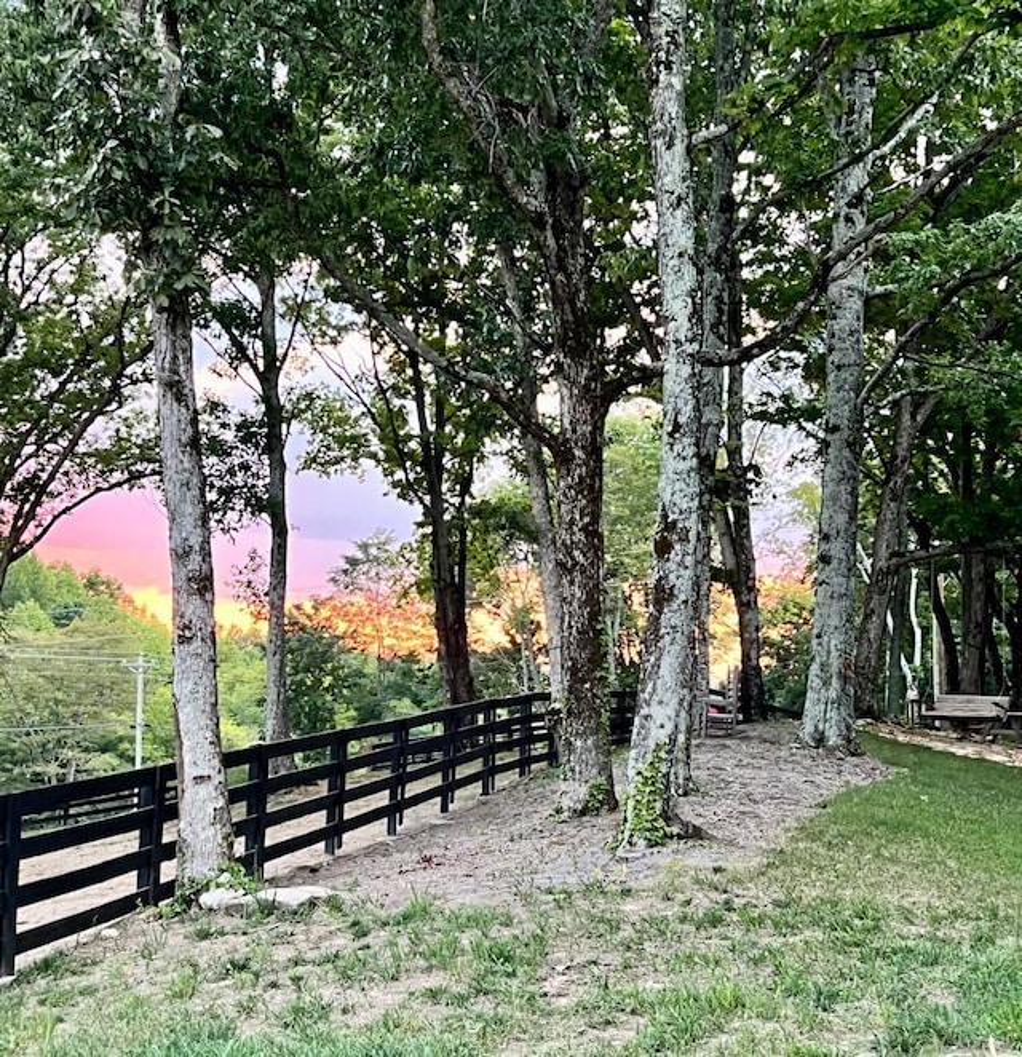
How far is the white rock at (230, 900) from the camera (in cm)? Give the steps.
Opposite edges: (198, 898), (256, 902)
Actual size ~ 37.5 cm
Size in pixels = sqrt((256 - 198)**2 + (902 - 898)**2) = 58 px
Focal length ~ 1000 px
Depth = focal length * actual size / size in pixels = 1000 * 37.5 / 58 = 646.6 cm
